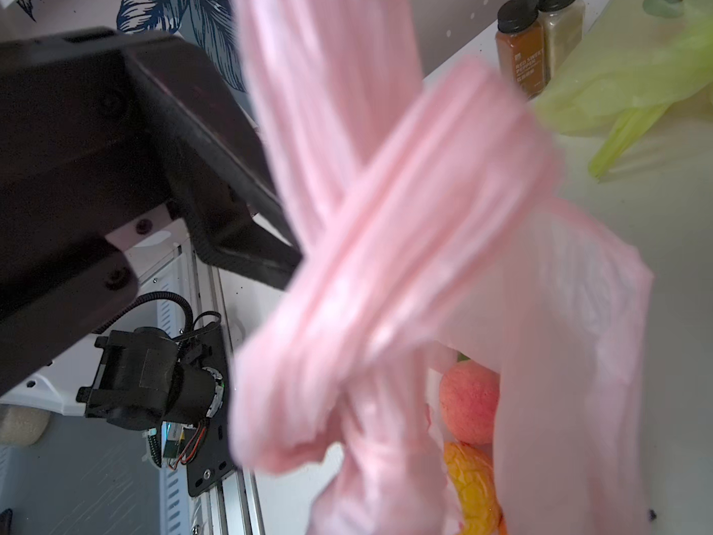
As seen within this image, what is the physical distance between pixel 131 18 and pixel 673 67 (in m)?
0.574

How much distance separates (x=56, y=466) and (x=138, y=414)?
33.9 cm

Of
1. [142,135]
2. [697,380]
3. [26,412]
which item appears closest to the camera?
[142,135]

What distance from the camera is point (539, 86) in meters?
0.422

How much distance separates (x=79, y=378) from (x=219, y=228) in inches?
12.96

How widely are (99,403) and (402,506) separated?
1.242 ft

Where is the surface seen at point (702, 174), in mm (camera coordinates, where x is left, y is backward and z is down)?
(-333, -307, -83)

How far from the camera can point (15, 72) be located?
0.073m

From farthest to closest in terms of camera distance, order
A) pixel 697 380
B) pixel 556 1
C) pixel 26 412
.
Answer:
pixel 26 412
pixel 556 1
pixel 697 380

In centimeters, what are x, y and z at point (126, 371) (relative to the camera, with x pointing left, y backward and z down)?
(22.9, -36.1, 9.7)

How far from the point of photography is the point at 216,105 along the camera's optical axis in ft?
0.290

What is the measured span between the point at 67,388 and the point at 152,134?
1.123 ft

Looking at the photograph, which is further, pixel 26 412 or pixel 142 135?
pixel 26 412

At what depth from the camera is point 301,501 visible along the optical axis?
14.29 inches

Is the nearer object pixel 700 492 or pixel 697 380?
pixel 700 492

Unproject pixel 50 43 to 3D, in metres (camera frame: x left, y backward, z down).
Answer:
(0.072, -0.083, -0.049)

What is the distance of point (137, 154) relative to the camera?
100 mm

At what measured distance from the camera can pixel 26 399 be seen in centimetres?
32.1

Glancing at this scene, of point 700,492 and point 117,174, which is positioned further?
point 700,492

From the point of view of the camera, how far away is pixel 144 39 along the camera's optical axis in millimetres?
90

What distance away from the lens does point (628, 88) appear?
0.259 metres

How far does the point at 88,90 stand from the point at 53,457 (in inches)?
27.99

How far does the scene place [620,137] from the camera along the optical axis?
0.971 ft
